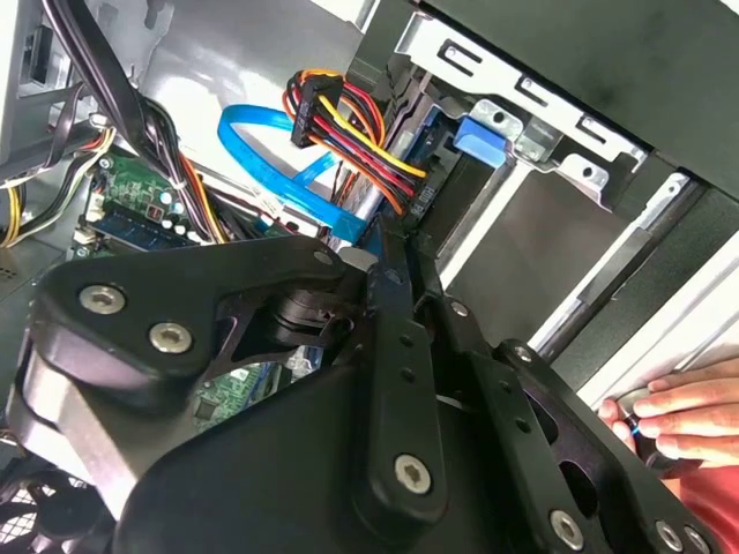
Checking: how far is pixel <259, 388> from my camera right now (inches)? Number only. 14.3
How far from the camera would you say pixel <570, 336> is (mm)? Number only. 165
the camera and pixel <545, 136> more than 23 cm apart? No.
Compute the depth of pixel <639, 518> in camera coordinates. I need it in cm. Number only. 7.7
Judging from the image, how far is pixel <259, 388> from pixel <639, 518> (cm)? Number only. 32.0
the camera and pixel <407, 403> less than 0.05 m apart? No.
